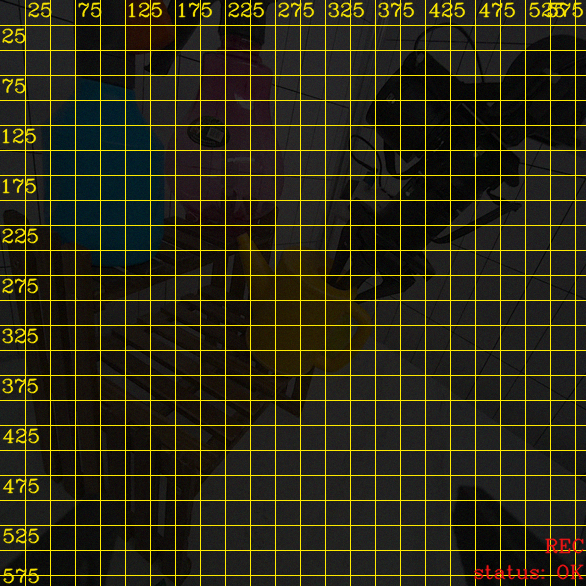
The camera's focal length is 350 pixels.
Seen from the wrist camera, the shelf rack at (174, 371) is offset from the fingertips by 4.0 inches left.
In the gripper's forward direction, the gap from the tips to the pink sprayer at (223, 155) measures 12.7 inches.
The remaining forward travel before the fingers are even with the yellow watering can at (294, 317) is 9.8 inches.
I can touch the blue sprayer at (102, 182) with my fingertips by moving 4.9 inches left, 1.9 inches up and 8.3 inches forward.
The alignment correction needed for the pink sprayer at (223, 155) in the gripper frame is 1.8 inches left and 2.2 inches up.
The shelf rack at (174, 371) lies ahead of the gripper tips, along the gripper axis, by 9.5 inches.
